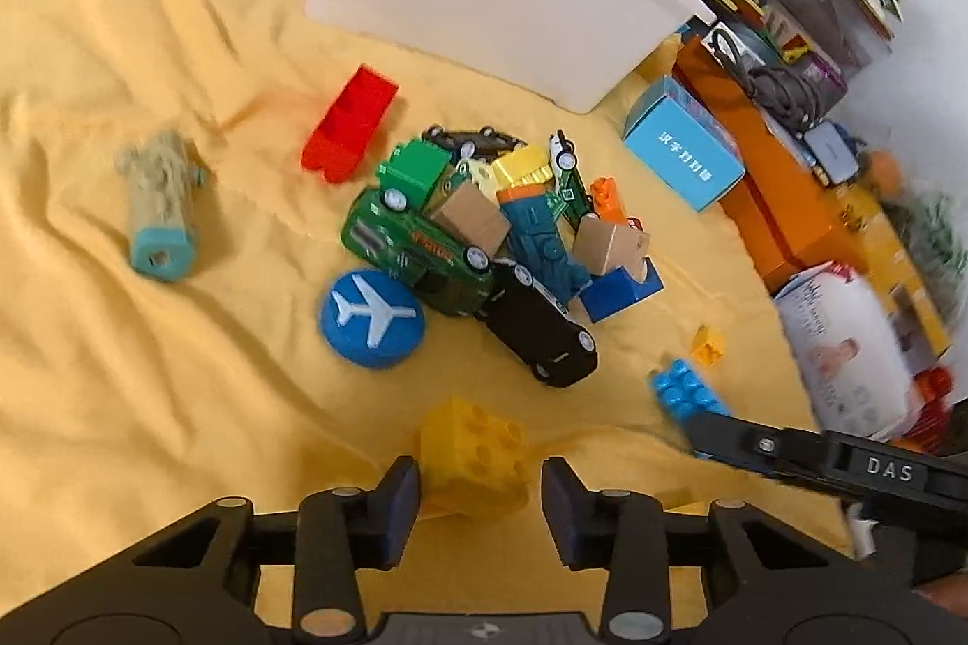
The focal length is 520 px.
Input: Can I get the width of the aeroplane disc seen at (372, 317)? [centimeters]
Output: 3.7 cm
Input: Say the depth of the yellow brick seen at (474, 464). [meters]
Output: 0.145 m
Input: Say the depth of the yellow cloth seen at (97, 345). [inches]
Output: 4.8 in
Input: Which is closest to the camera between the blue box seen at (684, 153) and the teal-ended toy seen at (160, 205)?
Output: the teal-ended toy
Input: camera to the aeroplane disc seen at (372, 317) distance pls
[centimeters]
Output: 17.8 cm
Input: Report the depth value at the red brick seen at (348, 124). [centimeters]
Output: 20.0 cm
